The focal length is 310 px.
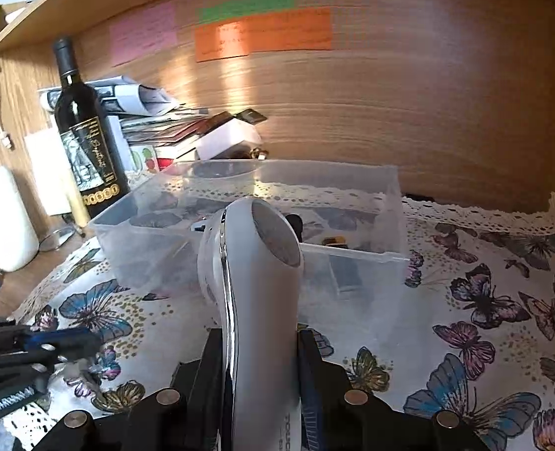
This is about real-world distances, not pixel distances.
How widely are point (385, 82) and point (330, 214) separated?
0.20m

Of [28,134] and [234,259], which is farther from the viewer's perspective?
[28,134]

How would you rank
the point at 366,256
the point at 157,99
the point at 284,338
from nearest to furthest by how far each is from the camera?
the point at 284,338, the point at 366,256, the point at 157,99

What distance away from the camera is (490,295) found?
22.0 cm

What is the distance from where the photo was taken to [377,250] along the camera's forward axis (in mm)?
290

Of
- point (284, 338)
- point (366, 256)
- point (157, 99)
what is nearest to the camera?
point (284, 338)

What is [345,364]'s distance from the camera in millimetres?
183

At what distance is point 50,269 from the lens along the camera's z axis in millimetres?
326

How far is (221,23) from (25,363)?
460mm

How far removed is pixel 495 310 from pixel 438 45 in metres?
0.32

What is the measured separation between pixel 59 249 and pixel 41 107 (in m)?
0.26

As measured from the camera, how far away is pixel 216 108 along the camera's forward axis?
1.482 feet

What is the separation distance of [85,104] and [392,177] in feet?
1.21

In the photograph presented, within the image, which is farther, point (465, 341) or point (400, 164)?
point (400, 164)

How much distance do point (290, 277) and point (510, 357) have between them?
193 millimetres

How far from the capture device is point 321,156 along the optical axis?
439mm

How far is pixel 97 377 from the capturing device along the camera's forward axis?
178 millimetres

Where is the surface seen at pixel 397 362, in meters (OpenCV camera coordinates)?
(0.082, 0.089, 0.180)

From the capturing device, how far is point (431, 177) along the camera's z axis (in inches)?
15.56

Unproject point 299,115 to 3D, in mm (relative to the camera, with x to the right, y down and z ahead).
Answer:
(33, -158, 420)

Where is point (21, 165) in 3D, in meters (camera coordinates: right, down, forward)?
(-0.418, -0.118, 0.371)

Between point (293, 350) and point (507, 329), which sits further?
point (507, 329)

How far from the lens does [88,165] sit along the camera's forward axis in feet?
1.10
